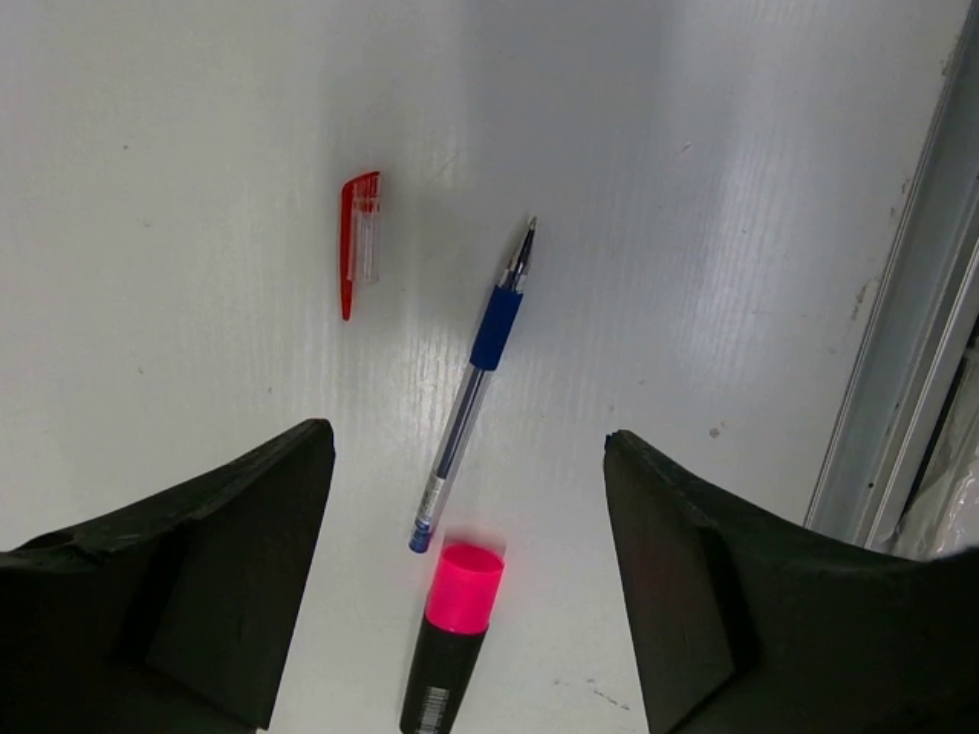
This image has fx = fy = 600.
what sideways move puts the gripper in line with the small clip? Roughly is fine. 4 centimeters to the left
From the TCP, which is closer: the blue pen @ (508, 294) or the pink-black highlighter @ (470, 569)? the blue pen
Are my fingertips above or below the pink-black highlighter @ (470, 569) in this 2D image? above
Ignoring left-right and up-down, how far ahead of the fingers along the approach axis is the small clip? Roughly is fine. 9 centimeters
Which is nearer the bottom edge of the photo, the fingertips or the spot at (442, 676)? the spot at (442, 676)
